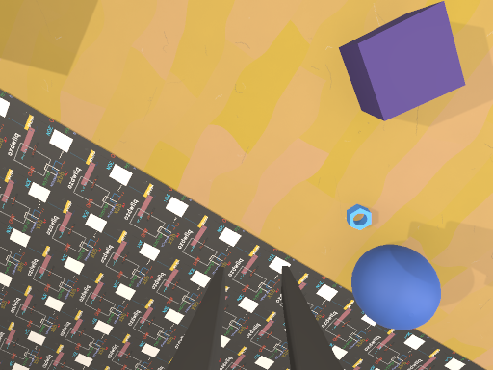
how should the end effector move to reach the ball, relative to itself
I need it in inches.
right by 4.4; down by 2.7; forward by 3.1

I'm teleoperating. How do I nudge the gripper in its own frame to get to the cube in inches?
right by 3.8; up by 3.8; forward by 3.6

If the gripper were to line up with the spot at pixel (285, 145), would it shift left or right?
right

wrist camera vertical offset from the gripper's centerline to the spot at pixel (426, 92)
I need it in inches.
up by 3.1

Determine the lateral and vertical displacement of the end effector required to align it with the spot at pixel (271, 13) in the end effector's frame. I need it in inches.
right by 0.5; up by 5.2

